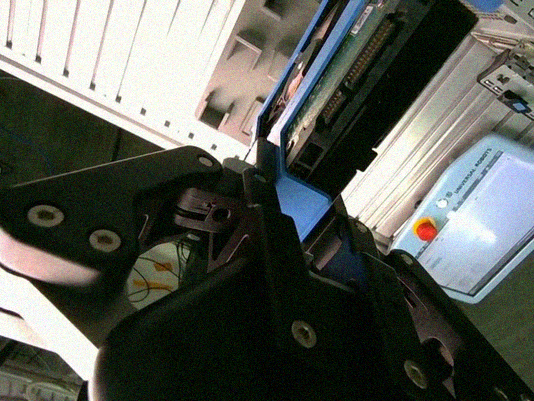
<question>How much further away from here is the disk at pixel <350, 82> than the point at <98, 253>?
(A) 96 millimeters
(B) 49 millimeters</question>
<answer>(B) 49 millimeters</answer>
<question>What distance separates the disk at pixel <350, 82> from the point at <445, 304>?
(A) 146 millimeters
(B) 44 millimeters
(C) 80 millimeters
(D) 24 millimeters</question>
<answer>(C) 80 millimeters</answer>
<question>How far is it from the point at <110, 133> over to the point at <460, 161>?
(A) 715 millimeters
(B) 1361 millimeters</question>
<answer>(B) 1361 millimeters</answer>
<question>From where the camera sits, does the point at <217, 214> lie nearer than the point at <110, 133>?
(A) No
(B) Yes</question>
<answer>(B) Yes</answer>
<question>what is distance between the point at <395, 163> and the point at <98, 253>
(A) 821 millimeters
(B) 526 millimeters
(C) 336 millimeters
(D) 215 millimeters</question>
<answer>(B) 526 millimeters</answer>
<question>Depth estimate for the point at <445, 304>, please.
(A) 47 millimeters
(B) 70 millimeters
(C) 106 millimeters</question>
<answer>(C) 106 millimeters</answer>
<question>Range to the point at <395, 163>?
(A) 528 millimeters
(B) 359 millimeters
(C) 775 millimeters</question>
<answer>(A) 528 millimeters</answer>
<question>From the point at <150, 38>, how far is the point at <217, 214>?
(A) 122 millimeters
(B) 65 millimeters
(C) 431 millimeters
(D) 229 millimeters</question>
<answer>(C) 431 millimeters</answer>
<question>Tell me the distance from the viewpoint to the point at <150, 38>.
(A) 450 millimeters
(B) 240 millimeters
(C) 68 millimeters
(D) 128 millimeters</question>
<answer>(A) 450 millimeters</answer>
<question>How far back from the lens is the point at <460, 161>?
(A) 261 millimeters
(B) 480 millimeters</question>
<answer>(B) 480 millimeters</answer>
